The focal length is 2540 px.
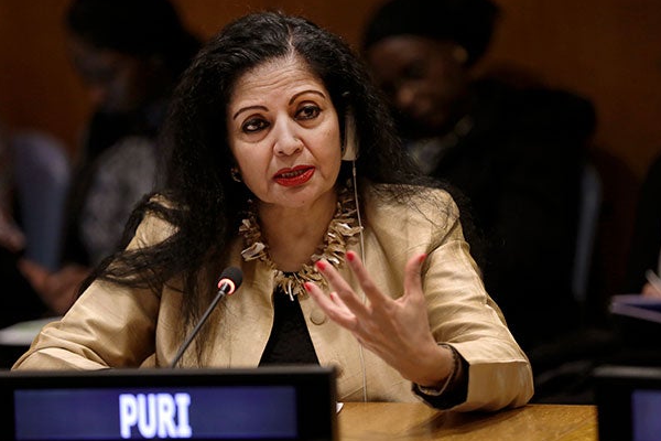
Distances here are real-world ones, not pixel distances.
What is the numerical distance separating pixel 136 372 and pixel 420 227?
5.00 ft

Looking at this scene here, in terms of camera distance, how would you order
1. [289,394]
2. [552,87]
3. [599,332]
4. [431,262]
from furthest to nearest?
[552,87] > [599,332] > [431,262] > [289,394]

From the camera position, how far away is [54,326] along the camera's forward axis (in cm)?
515

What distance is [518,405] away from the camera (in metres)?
4.75

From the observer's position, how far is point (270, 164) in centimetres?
512

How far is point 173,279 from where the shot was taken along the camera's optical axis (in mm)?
5248

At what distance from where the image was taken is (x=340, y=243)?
529cm

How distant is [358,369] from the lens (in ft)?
16.6

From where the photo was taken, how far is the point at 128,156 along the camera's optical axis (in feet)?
31.7

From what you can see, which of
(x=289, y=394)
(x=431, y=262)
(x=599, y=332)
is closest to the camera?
(x=289, y=394)

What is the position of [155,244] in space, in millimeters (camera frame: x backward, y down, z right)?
(-5365, 50, -369)

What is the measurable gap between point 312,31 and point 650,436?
2017 mm

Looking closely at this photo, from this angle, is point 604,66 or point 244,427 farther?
point 604,66

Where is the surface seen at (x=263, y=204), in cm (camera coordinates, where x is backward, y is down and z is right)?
(-546, -3, -14)

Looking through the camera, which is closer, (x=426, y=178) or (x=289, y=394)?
(x=289, y=394)

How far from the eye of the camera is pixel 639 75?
9624 mm

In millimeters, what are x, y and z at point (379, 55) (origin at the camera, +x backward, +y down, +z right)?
(-9368, -607, 181)

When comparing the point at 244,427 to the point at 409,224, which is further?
the point at 409,224

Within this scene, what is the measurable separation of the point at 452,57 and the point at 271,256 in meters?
4.10

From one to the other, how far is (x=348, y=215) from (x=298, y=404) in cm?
163

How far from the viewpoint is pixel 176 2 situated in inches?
438

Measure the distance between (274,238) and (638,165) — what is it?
439cm

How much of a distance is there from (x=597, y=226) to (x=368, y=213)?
360 cm
